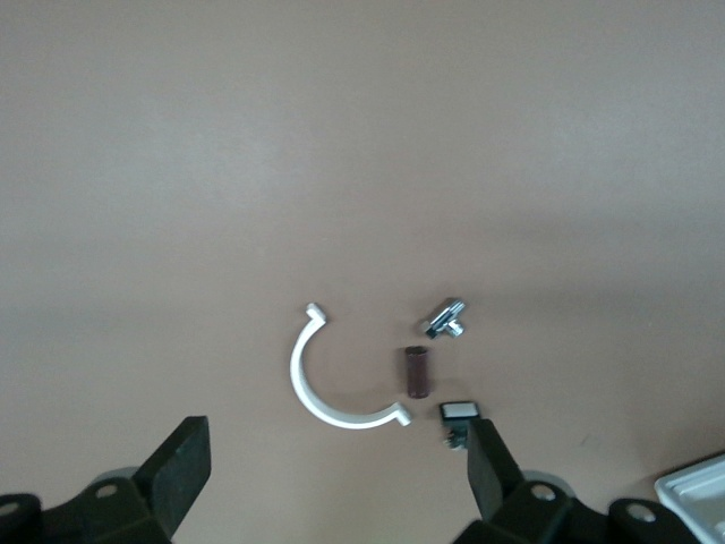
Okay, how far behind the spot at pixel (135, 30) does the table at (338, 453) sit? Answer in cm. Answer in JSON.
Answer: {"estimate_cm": 10.2}
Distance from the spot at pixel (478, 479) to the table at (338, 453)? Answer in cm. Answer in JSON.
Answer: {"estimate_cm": 49.8}
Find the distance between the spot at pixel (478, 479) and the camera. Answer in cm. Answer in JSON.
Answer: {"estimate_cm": 14.5}
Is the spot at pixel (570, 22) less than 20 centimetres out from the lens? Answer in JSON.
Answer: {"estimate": false}
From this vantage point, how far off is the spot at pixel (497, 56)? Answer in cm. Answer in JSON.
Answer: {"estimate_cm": 49.7}
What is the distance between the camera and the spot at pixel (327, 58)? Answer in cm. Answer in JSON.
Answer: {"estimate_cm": 50.2}
